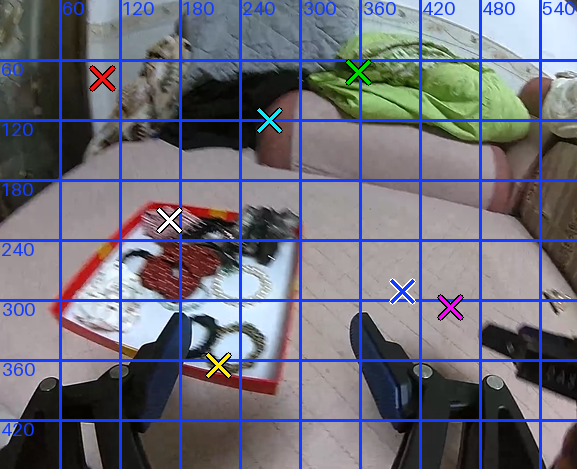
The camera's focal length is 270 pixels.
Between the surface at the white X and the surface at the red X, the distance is 1105mm.
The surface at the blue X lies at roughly 349mm from the camera.
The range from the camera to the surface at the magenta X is 328mm.
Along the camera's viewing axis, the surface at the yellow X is 216mm out.
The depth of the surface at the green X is 632mm.
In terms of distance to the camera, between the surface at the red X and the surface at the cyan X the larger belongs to the surface at the red X.
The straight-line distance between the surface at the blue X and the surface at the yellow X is 264mm.
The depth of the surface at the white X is 365mm.
